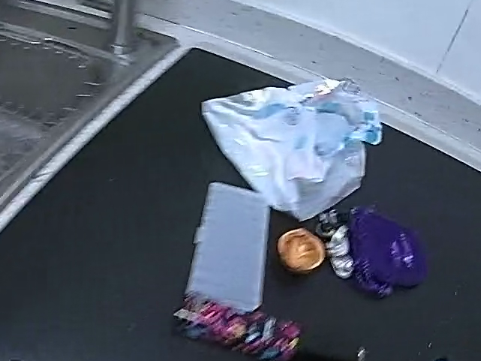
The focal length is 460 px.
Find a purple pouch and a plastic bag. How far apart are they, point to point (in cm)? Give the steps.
Purple pouch: pixel (388, 254), depth ~ 36.6 cm
Plastic bag: pixel (296, 142), depth ~ 37.1 cm
Gap in the image plane ~ 12.0 cm
Depth gap = 37.1 - 36.6 = 0.5 cm
Total distance = sqrt(gap in the image plane**2 + depth gap**2) = sqrt(12.0**2 + 0.5**2) = 12.0 cm
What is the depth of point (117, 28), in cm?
48.7
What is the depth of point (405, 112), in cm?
54.2
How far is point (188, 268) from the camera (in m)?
0.329
